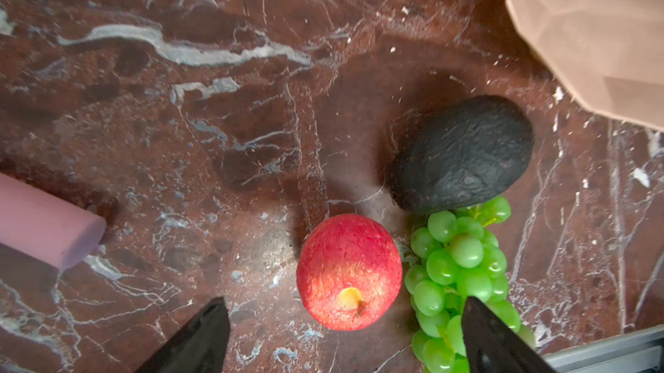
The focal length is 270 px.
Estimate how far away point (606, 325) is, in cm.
26.8
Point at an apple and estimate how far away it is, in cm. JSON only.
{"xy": [348, 270], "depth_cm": 13.4}
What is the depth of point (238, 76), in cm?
16.0
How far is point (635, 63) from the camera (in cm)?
20.1
